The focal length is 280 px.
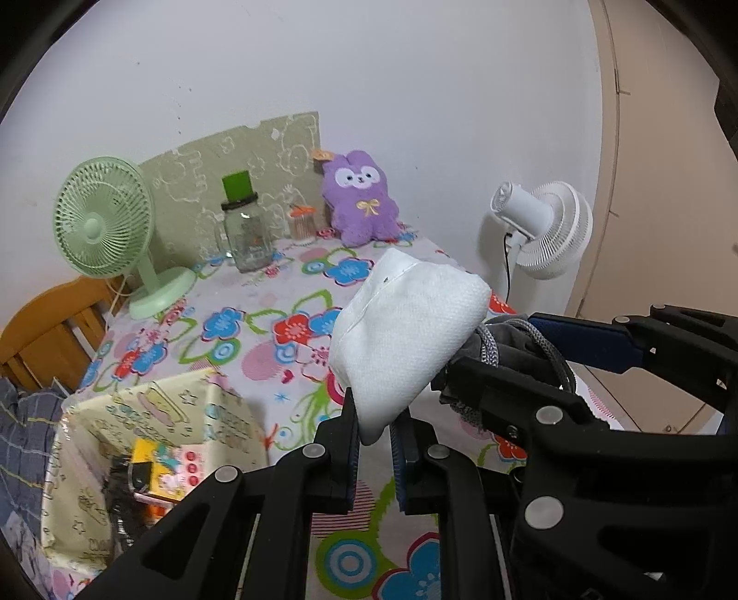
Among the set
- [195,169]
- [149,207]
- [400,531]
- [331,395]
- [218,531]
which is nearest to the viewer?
[218,531]

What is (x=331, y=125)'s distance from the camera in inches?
20.11

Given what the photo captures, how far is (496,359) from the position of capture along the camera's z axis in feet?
0.345

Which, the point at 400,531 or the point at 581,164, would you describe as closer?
the point at 400,531

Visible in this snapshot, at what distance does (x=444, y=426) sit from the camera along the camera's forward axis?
0.238 metres

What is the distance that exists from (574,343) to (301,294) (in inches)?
15.08

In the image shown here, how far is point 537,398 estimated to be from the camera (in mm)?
67

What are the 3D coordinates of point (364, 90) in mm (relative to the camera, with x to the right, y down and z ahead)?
(-17, -519, 476)

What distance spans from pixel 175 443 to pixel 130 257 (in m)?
0.357

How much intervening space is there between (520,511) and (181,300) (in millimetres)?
577

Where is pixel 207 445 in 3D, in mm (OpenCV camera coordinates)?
(-93, 69, 131)

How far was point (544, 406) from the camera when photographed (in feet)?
0.212

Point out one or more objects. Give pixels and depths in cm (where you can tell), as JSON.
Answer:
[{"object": "pale yellow storage box", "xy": [173, 408], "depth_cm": 17.7}, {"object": "folded white cloth", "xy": [410, 327], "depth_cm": 9.8}, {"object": "white fan", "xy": [544, 226], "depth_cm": 60.5}, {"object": "flowered table", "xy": [258, 323], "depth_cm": 37.7}, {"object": "green fan", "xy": [106, 221]}, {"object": "purple plush toy", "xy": [360, 198], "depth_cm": 51.3}]

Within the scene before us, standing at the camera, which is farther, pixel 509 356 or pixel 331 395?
pixel 331 395

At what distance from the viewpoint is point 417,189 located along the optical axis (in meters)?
0.666

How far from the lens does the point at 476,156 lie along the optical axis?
65.2 centimetres

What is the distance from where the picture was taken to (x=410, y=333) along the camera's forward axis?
0.098m

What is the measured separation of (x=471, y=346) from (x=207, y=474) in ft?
0.482
